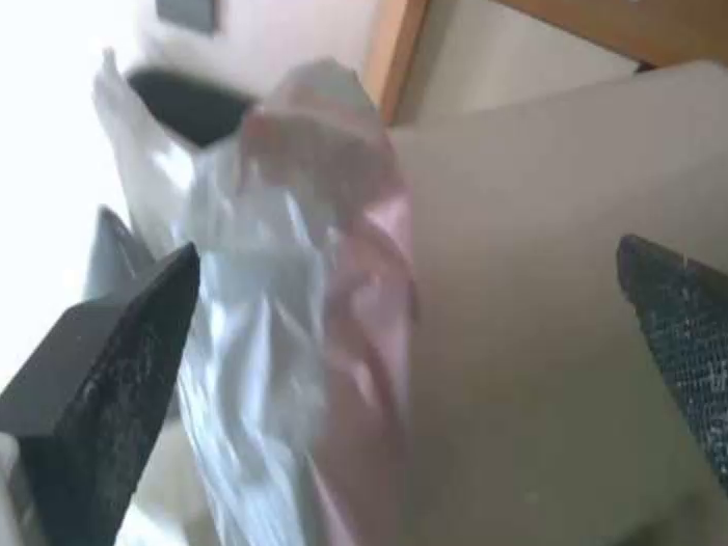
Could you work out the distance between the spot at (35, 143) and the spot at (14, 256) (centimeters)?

37.7

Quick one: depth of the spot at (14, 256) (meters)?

1.227

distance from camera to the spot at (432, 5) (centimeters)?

33.2

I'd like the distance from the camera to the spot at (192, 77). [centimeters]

83.1

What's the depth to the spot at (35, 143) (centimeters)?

96.9

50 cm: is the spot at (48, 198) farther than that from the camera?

Yes

